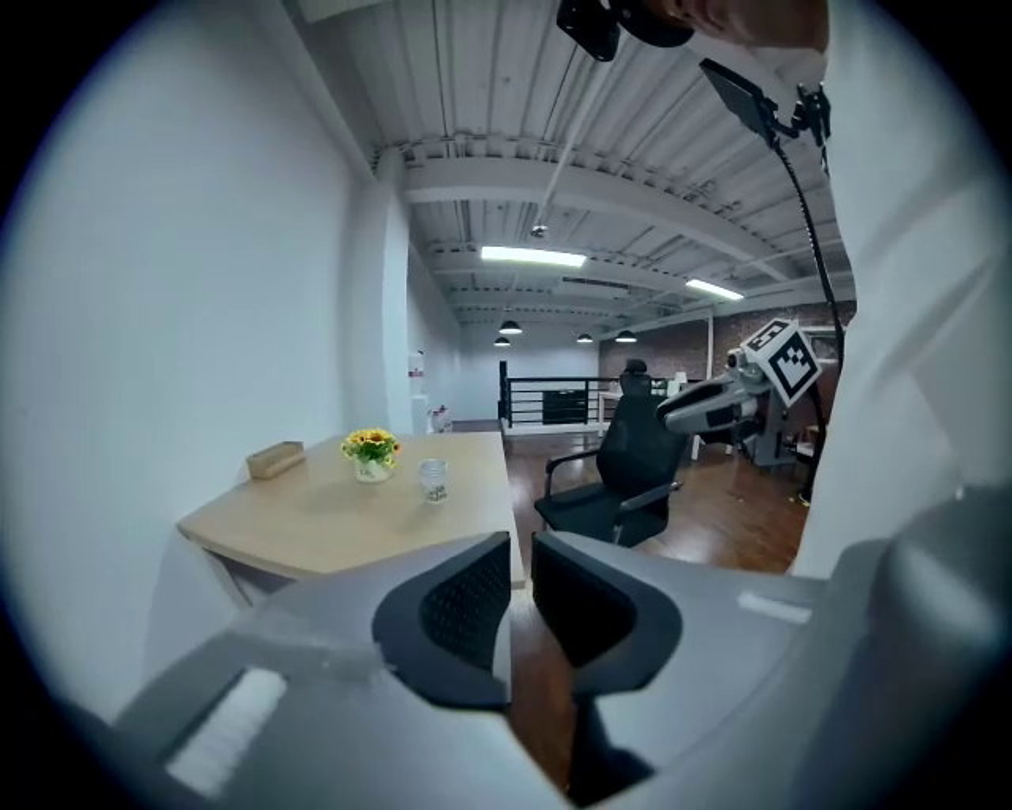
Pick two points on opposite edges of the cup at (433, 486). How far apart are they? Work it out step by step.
Real span ≈ 11.3 cm
Edges: (433, 459), (433, 502)
Apparent span = 502 − 459 = 43 px
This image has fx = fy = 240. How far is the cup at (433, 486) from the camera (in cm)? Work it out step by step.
Distance from the camera = focal length × real span / apparent span = 240 × 11.3 / 43 = 63.1 cm
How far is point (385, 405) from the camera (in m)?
1.562
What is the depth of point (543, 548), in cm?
9.5
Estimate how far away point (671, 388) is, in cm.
312.5
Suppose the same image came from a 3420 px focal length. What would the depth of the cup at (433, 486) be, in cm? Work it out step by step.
Distance from the camera = focal length × real span / apparent span = 3420 × 11.3 / 43 = 898.7 cm
